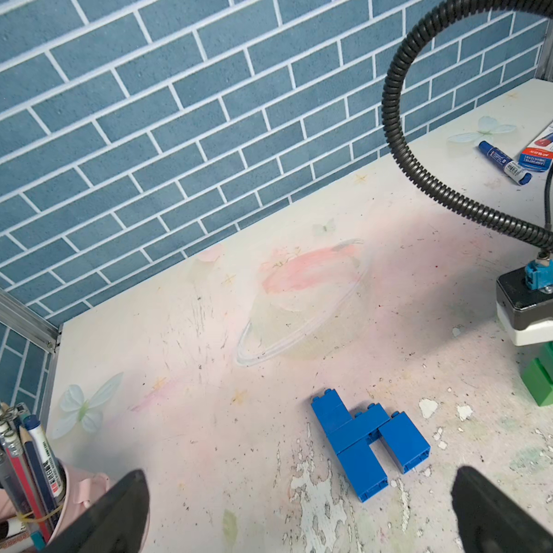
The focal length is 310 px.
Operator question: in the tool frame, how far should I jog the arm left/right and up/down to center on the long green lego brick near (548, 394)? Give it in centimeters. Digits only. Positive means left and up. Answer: -23, -12
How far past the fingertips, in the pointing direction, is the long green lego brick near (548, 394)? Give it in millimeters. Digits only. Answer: 156
